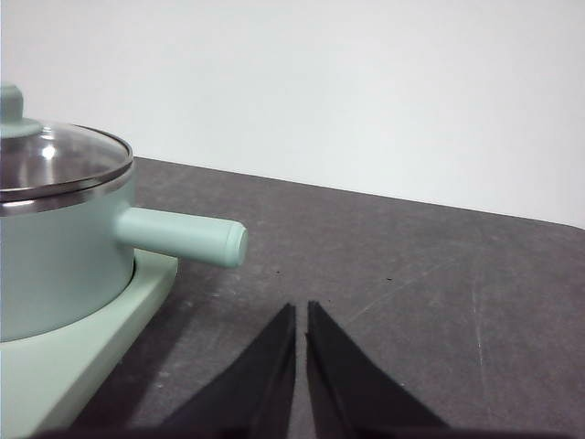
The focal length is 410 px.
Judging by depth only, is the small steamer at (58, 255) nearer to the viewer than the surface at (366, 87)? Yes
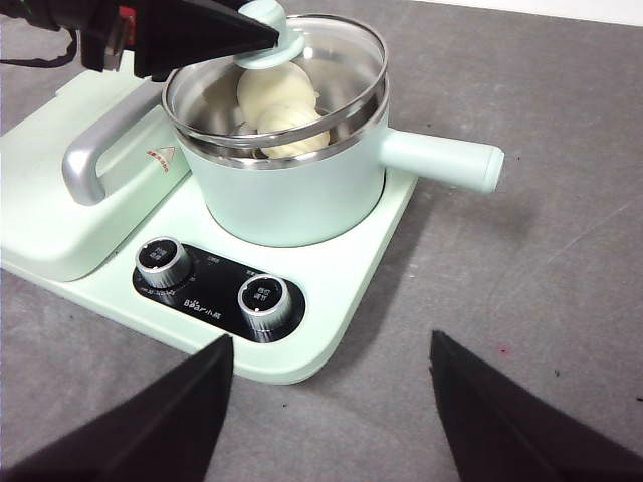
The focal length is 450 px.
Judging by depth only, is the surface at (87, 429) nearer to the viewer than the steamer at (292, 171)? Yes
